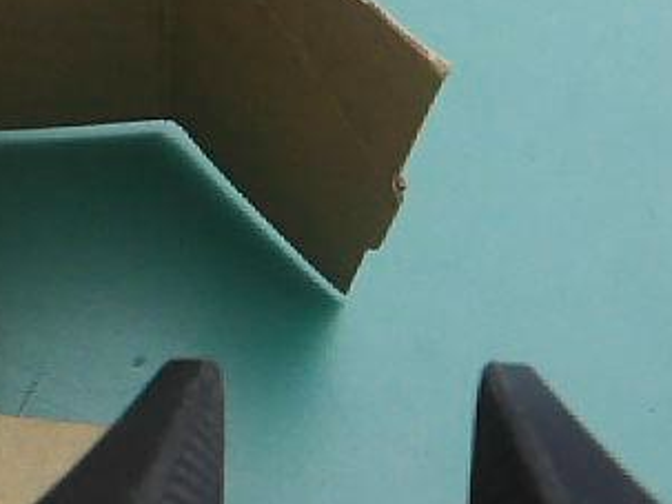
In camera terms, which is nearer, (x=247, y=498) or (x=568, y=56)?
(x=247, y=498)

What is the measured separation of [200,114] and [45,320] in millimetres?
93

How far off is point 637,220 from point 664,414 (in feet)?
0.26

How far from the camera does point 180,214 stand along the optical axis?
16.56 inches

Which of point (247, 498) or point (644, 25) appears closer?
point (247, 498)

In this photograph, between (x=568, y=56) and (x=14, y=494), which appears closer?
(x=14, y=494)

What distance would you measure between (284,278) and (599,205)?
135 millimetres

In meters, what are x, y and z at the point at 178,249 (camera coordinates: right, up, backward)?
(-0.059, 0.001, -0.415)

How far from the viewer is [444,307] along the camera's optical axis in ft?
1.39

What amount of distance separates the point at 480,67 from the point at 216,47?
14.7 centimetres

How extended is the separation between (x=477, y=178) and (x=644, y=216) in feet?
0.23

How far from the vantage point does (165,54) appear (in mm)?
388

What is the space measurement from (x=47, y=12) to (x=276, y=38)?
0.08 metres

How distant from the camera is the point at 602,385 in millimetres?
418

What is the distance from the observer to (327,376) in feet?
1.33

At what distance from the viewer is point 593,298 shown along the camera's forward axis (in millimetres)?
433

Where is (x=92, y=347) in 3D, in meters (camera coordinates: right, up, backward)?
(-0.087, -0.034, -0.395)

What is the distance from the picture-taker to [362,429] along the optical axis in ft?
1.31

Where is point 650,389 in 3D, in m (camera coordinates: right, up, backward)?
(0.119, -0.051, -0.421)

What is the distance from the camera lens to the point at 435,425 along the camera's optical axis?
1.326 ft

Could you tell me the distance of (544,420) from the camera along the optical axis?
0.10m
